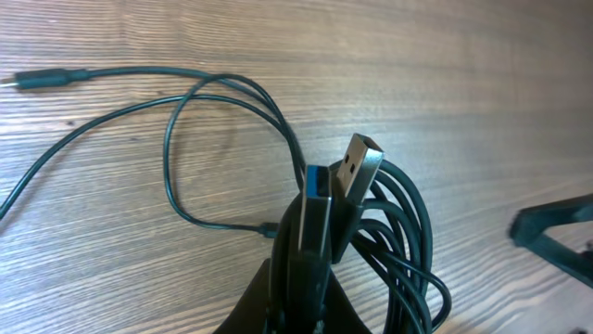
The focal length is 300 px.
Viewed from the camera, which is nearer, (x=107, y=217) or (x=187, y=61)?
(x=107, y=217)

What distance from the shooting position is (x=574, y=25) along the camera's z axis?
1.702 ft

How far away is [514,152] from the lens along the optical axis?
1.319 ft

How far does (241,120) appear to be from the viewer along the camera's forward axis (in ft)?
0.749

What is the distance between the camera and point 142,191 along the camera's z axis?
193 millimetres

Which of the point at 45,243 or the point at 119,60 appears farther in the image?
the point at 119,60

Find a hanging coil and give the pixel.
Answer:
[401,243]

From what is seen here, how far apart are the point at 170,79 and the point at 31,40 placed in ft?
0.249

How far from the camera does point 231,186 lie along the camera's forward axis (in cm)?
22.1

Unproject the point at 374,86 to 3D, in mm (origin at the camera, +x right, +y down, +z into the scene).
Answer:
(76, -79, 293)

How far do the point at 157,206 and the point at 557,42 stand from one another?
635 millimetres

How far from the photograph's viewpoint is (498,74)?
0.399 meters

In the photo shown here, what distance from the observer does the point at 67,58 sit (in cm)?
18.0

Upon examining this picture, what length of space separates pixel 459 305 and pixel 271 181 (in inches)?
10.24

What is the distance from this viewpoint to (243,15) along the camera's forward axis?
0.771ft

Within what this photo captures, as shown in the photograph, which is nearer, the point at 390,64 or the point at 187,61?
the point at 187,61

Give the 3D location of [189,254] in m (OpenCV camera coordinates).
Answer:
(-0.073, 0.059, 0.204)

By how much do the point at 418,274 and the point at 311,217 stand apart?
0.250 feet
